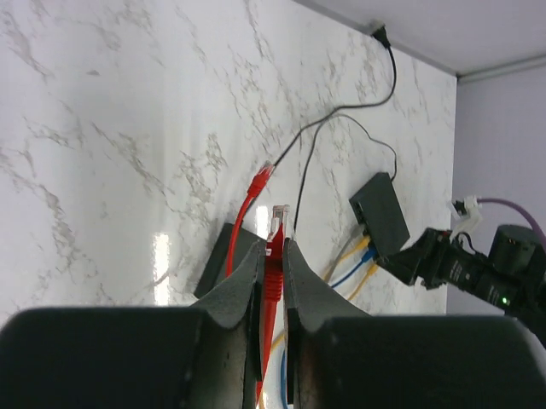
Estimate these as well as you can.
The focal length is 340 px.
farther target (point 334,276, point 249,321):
point 334,276
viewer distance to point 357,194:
613 mm
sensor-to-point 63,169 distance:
345 mm
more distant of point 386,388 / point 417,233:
point 417,233
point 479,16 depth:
583 mm
